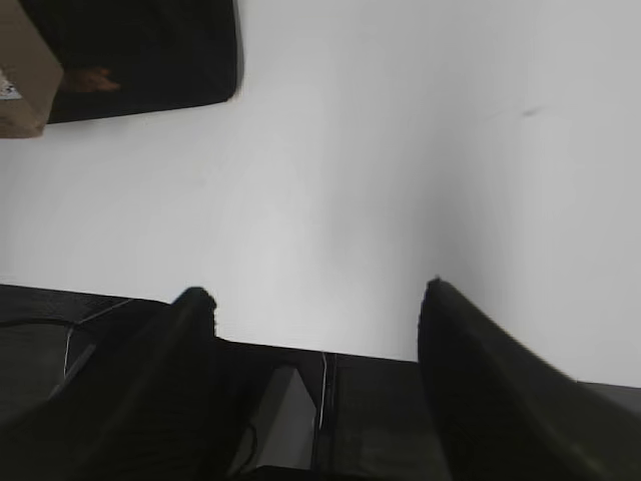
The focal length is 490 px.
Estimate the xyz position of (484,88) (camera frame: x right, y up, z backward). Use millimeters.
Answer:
(109, 90, -332)

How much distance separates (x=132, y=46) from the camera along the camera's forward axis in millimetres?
285

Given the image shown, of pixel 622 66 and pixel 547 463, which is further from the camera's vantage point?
pixel 622 66

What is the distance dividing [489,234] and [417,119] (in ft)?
0.309

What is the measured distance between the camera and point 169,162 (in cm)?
36.4

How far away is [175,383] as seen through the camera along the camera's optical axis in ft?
0.300

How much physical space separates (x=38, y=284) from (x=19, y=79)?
0.191 meters

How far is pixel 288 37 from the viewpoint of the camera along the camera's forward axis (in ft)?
1.129

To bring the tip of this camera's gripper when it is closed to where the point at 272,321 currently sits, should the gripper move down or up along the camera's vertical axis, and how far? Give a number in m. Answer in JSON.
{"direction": "down", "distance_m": 0.048}

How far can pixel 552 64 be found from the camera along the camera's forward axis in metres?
0.326

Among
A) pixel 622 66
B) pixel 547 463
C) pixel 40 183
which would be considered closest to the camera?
pixel 547 463

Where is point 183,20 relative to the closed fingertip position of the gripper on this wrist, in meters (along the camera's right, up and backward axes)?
(-0.078, 0.140, -0.159)

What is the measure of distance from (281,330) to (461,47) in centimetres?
23.5

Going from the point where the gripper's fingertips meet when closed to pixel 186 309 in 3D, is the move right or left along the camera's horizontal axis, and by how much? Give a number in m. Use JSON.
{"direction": "left", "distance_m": 0.027}

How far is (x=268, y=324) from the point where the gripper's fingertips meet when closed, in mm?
254

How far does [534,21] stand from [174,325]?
32.1cm

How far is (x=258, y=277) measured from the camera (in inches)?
14.34

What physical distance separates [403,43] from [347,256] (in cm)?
15.2

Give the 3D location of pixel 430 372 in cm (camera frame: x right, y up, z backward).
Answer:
(2.4, -3.4, -11.1)

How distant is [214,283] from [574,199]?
0.852ft

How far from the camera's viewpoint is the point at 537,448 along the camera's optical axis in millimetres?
63

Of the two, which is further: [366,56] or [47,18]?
[366,56]

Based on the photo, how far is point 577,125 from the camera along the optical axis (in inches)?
12.90

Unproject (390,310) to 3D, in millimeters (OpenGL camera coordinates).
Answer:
(49, -63, -354)

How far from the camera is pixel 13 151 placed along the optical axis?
1.236ft

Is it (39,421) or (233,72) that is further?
(233,72)

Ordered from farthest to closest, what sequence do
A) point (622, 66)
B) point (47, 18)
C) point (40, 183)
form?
point (40, 183) > point (622, 66) > point (47, 18)
